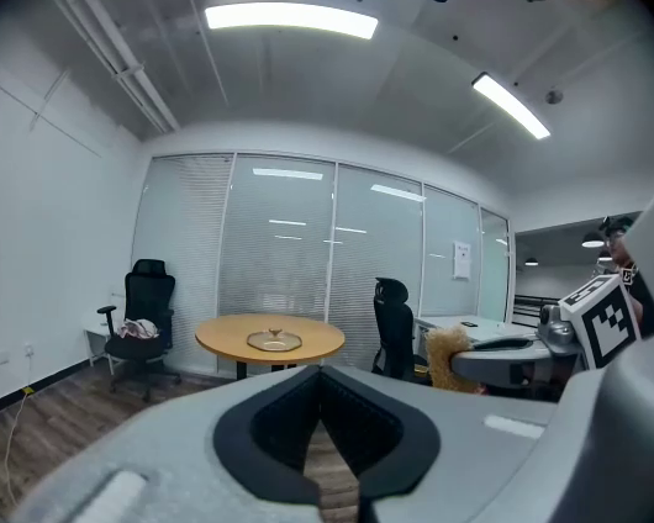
I'm checking: the spot at (351, 197) further than 1.4 m from the camera?

yes

Report the depth value at the spot at (457, 193). Tell me briefly.

Close to 2.31 m.

depth of the spot at (379, 143)
Tell me briefly.

Roughly 2.13 m.

